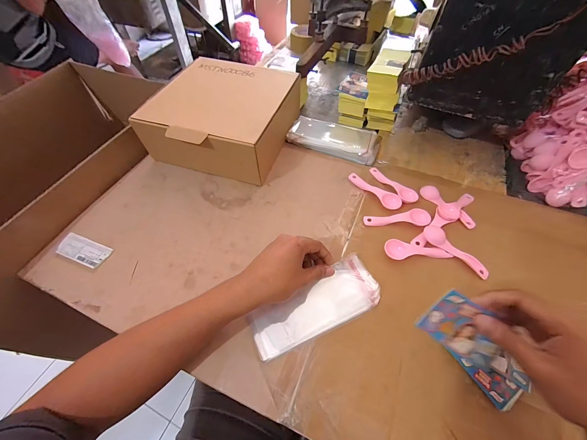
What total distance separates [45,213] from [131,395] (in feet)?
1.139

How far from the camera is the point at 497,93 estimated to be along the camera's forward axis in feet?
1.409

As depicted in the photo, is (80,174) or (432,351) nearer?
(432,351)

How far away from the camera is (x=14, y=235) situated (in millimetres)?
401

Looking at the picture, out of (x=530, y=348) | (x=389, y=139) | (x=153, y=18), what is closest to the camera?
(x=530, y=348)

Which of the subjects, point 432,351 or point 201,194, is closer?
point 432,351

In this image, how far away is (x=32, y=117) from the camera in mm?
667

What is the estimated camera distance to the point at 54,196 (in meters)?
0.436

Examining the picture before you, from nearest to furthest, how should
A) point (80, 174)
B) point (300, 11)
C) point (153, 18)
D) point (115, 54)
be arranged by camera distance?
point (80, 174) → point (300, 11) → point (115, 54) → point (153, 18)

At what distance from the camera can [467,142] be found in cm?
59.1

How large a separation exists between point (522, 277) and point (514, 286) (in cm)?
2.1

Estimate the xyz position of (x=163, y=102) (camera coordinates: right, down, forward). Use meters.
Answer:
(-0.256, -0.230, 0.498)

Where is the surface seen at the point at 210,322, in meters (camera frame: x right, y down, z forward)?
(-0.098, 0.121, 0.300)

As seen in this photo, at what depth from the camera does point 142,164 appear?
1.764 ft

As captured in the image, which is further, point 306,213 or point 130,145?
point 130,145

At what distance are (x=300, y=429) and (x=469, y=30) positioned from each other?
60.0 cm

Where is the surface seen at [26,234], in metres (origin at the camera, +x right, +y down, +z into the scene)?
(-0.441, 0.024, 0.420)

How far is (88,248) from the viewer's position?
42.8 cm

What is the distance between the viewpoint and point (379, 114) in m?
0.575

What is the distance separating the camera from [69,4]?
1480 millimetres

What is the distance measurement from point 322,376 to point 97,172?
1.753 ft

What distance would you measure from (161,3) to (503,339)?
8.125ft

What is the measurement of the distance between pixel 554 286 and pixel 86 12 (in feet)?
8.002
